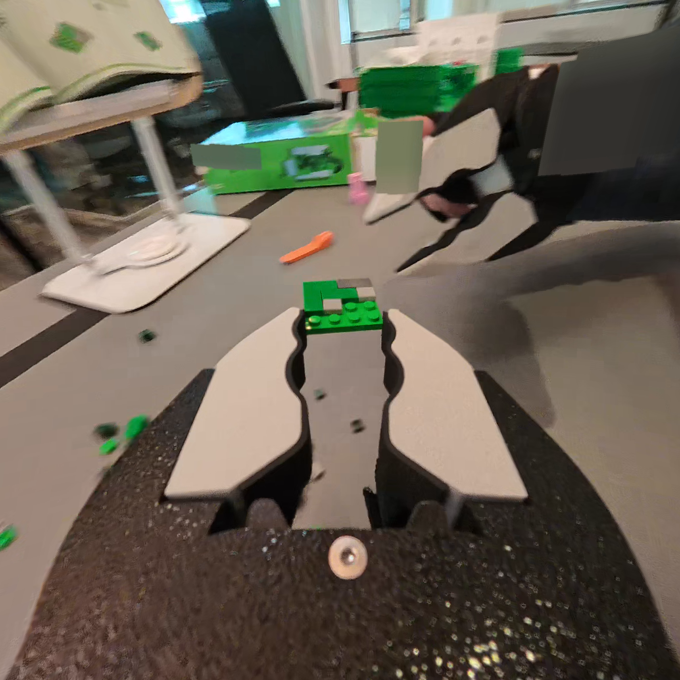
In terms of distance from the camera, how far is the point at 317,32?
351.5cm

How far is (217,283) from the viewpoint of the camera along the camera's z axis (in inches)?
14.46

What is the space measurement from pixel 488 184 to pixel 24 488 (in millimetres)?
362

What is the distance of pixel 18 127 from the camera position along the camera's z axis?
0.855 ft

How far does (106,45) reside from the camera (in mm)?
290

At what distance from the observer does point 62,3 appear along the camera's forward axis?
0.267 meters

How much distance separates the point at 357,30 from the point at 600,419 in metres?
4.883

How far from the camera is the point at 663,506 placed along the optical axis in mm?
165

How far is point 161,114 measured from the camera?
2912mm

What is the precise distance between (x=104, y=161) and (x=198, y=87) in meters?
2.871

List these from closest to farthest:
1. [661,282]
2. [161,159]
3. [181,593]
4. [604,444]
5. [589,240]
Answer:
[181,593] → [604,444] → [661,282] → [589,240] → [161,159]

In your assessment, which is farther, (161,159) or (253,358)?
(161,159)

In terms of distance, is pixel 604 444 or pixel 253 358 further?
pixel 604 444

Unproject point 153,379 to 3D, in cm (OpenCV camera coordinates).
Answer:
(-15.5, 3.2, 26.9)

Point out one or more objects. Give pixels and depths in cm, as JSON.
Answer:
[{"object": "white stand", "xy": [145, 259], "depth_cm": 40.6}, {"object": "grey table", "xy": [581, 366], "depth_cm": 23.1}, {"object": "green set box", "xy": [281, 160], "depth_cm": 52.6}, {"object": "open instruction booklet", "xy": [58, 24], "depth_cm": 26.5}, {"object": "orange brick separator", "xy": [308, 247], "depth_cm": 39.1}]

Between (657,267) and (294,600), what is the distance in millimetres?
417

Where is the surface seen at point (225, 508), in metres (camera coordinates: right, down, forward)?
(-0.022, 0.032, 0.062)

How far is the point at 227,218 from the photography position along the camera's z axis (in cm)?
49.3
